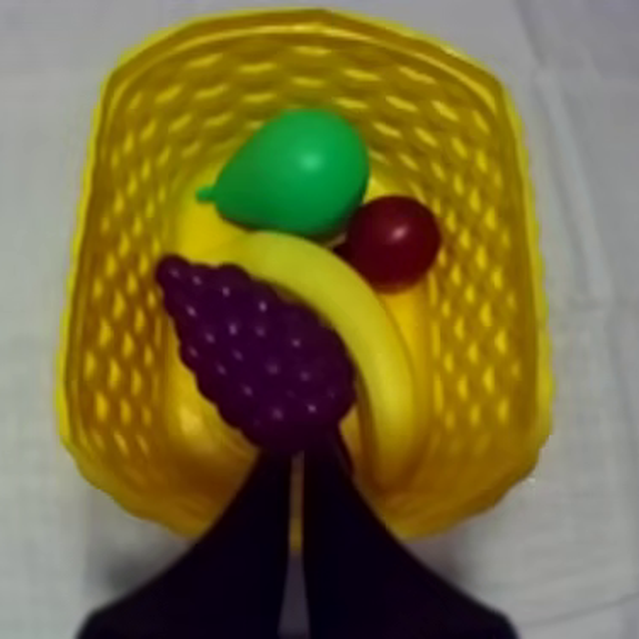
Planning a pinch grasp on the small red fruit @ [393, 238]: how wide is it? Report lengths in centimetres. 4.4 centimetres
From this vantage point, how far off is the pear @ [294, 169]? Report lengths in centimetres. 29.6 centimetres
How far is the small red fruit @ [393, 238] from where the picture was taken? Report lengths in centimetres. 30.8 centimetres
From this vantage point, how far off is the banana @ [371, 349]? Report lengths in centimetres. 29.1 centimetres
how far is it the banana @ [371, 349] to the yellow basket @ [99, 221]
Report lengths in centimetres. 12.8 centimetres
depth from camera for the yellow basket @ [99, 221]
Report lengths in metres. 0.247 metres
